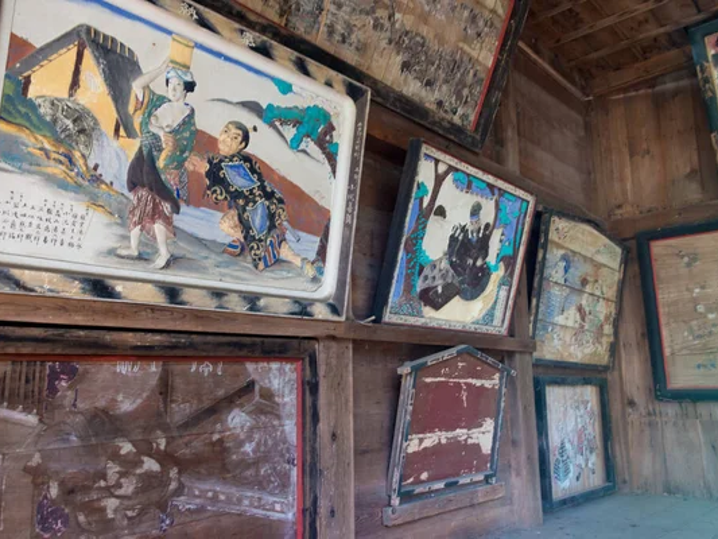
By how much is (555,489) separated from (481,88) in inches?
87.9

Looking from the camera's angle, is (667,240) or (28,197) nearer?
(28,197)

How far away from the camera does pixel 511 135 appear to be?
3.35 m

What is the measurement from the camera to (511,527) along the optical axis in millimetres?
2903

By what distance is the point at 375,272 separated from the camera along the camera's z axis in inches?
99.0

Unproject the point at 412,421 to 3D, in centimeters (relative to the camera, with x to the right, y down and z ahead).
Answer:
(22, 62, 241)

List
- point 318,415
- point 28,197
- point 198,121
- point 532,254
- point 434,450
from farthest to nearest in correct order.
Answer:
point 532,254
point 434,450
point 318,415
point 198,121
point 28,197

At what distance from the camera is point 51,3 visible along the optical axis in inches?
55.5

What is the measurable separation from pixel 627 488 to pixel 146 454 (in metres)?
3.44

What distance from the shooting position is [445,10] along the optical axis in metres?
2.57

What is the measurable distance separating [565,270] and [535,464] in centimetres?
115

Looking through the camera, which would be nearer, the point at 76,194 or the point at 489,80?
the point at 76,194

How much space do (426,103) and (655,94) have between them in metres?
2.47

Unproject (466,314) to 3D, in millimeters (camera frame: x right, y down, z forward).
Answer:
(503, 211, 2737)

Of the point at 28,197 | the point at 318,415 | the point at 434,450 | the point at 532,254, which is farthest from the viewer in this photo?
the point at 532,254

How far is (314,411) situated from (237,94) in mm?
1099

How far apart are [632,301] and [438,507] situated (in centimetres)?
245

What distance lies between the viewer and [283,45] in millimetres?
2060

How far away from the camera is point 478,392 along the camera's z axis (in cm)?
274

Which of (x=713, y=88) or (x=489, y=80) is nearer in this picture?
(x=489, y=80)

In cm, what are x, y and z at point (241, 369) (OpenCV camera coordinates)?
(-38, 33, 190)

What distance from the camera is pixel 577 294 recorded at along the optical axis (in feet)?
12.0

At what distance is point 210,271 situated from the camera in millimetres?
1752
